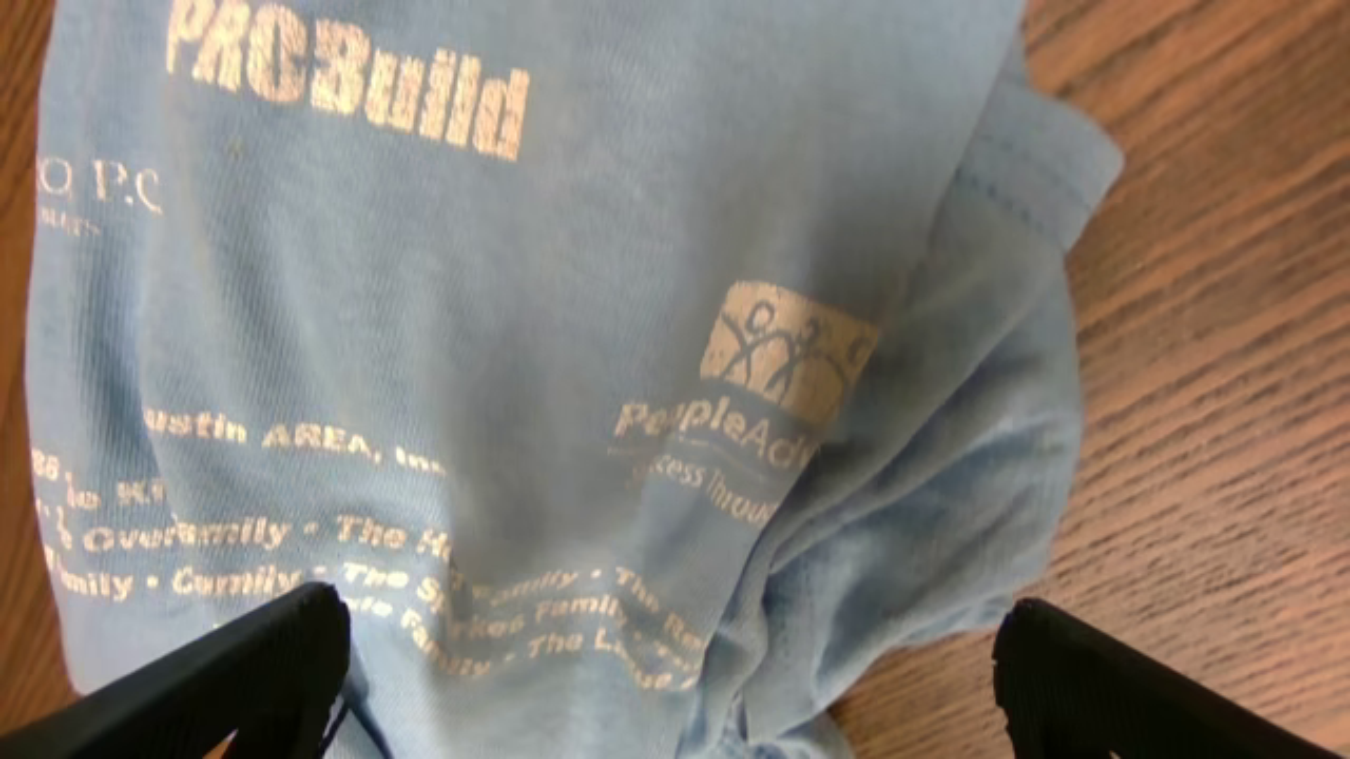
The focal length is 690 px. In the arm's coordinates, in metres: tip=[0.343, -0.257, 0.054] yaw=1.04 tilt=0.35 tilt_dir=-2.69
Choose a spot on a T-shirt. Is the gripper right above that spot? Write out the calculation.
T-shirt: at (418, 211)
Going straight down, the gripper lands at: (721, 527)
Offset right in the picture ~ -0.047 m
Offset up in the picture ~ 0.055 m
Picture right, in the arm's axes = (cos(yaw), sin(yaw)) = (cos(1.04), sin(1.04)) = (0.506, 0.862)
Picture up, in the arm's axes = (-sin(yaw), cos(yaw)) = (-0.862, 0.506)
Move = offset right * picture right + offset up * picture up = -0.047 * (0.506, 0.862) + 0.055 * (-0.862, 0.506) = (-0.071, -0.013) m
Goal = tip + move = (0.343, -0.257) + (-0.071, -0.013) = (0.272, -0.270) m
Length of the move = sqrt((-0.071)**2 + (-0.013)**2) = 0.072 m
Lined up (within 0.02 m)? 0.072 >= 0.02, so no
